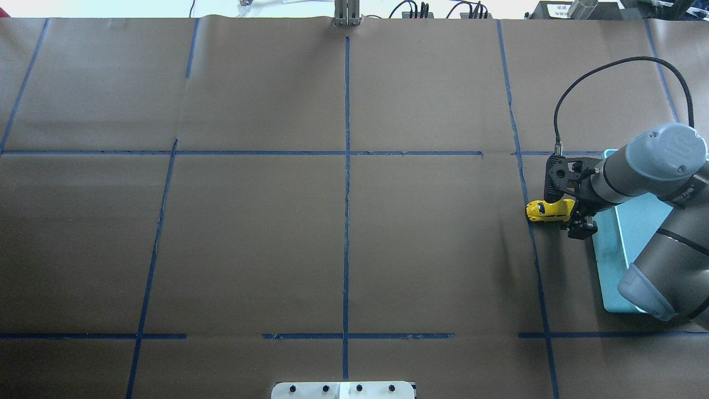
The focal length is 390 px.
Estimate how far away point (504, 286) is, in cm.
79.3
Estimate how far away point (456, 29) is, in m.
1.031
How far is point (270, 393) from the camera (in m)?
0.710
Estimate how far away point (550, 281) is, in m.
0.797
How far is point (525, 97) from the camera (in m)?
0.961
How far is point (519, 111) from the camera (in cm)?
94.0
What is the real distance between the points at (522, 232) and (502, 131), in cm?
25.4
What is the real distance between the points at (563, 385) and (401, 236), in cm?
41.1
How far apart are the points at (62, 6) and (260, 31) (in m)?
0.688
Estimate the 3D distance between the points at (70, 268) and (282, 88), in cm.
60.7
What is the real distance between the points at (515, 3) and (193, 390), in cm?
134.3
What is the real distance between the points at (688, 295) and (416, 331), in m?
0.428
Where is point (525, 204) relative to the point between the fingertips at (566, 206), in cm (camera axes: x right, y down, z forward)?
-6.4, -0.3, 4.8
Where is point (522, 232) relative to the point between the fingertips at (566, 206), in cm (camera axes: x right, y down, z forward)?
-8.2, 5.6, 2.7
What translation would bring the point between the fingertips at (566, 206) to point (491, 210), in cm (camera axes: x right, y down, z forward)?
-14.0, 0.9, 5.1
